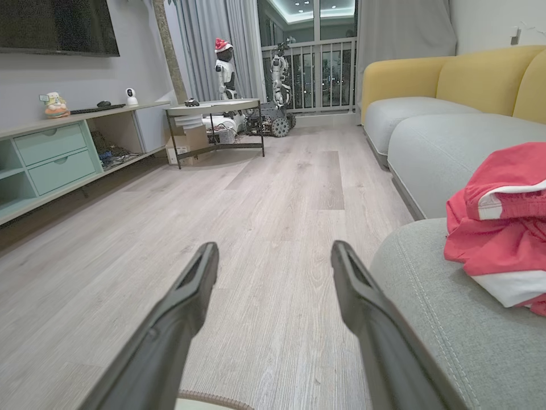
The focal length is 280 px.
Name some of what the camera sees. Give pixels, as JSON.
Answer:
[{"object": "low table", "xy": [212, 109]}]

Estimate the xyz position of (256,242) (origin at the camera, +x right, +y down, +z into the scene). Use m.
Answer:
(-0.068, 0.157, 1.170)

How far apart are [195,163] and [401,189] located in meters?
1.691

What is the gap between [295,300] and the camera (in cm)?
84.5

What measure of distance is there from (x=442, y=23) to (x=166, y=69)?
2.974 metres

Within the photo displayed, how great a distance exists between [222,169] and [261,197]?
28.09 inches

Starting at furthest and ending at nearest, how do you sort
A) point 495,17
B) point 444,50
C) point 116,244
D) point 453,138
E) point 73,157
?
point 444,50 > point 495,17 > point 73,157 > point 116,244 > point 453,138

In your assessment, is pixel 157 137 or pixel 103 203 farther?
pixel 157 137

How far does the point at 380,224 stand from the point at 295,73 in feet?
10.544

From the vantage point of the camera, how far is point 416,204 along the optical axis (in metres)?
1.105

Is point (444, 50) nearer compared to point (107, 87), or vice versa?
point (107, 87)

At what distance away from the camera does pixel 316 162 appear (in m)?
2.161

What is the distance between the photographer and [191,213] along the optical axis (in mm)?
1499

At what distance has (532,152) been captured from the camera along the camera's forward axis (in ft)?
1.090

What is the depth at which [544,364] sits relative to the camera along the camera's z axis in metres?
0.243

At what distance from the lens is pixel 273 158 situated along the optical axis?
241.1 cm

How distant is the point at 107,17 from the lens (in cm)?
235.0

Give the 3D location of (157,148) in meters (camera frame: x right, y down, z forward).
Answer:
(-0.949, -0.460, 2.338)
